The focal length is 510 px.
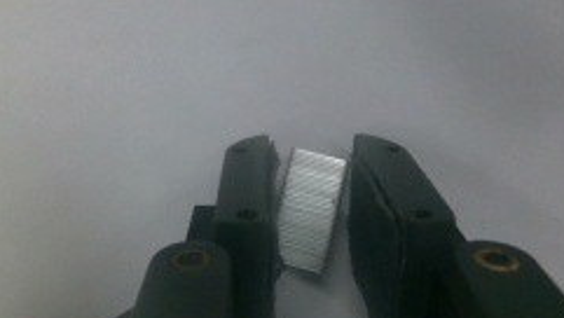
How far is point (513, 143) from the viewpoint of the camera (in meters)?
0.115

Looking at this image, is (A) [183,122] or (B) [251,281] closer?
(B) [251,281]

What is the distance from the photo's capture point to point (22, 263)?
0.113 metres

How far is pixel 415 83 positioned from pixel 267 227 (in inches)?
2.42

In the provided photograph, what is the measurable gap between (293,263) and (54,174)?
59mm

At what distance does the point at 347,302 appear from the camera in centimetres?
11.0

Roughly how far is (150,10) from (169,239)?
2.22 inches

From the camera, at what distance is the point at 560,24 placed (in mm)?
121

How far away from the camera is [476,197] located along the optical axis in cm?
11.3

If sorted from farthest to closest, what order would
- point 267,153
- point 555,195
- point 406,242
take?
point 555,195 > point 267,153 > point 406,242

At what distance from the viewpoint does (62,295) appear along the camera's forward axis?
0.365 feet

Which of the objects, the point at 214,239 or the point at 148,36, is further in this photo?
the point at 148,36

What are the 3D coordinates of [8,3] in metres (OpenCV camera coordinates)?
(-0.070, -0.040, 0.125)

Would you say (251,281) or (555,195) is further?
(555,195)

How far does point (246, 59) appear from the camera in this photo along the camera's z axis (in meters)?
0.121

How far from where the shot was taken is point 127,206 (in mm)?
115

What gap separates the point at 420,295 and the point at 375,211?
14mm

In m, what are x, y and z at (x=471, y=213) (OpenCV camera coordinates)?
(0.041, 0.012, 0.112)

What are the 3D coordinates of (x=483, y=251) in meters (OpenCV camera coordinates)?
(0.027, 0.012, 0.068)

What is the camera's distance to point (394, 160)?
8.6 centimetres

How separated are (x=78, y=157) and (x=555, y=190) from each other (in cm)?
10.8

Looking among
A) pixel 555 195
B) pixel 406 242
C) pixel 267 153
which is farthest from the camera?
pixel 555 195
